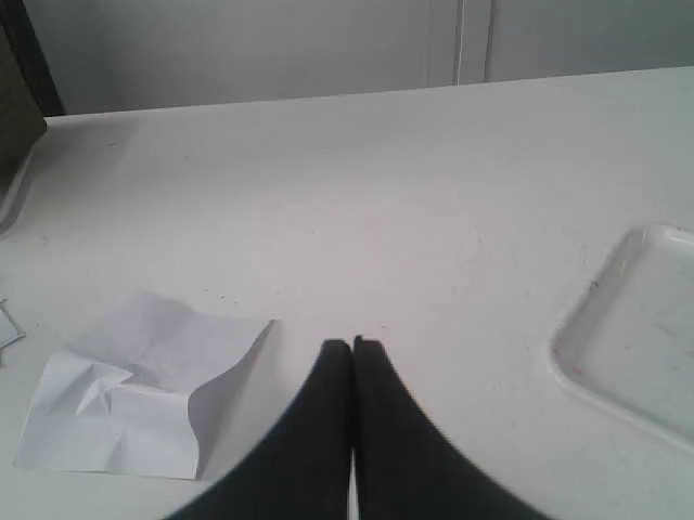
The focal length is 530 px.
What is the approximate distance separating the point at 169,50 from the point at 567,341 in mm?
955

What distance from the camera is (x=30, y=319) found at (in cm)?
38.2

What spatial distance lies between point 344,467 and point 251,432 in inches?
9.54

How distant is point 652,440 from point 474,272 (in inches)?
6.14

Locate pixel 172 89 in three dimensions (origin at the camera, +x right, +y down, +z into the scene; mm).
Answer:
(-352, -298, 1090)

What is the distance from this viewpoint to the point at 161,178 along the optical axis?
1.784 ft

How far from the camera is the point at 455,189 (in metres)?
0.499

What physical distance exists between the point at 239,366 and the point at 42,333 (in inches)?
5.85

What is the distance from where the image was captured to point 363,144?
1.918ft

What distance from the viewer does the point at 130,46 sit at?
1.031 metres

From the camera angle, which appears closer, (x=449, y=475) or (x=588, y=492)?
(x=449, y=475)

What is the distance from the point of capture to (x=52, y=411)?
303 millimetres

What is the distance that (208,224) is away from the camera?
47.0 cm

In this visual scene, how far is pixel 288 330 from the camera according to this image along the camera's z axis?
35.8cm

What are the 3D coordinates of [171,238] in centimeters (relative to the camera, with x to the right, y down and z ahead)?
(-14.8, 0.2, 45.4)

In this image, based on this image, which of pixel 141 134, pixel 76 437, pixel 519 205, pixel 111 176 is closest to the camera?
pixel 76 437

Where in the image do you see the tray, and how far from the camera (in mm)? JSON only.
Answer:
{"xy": [640, 325], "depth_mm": 344}

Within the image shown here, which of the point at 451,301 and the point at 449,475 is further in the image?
the point at 451,301
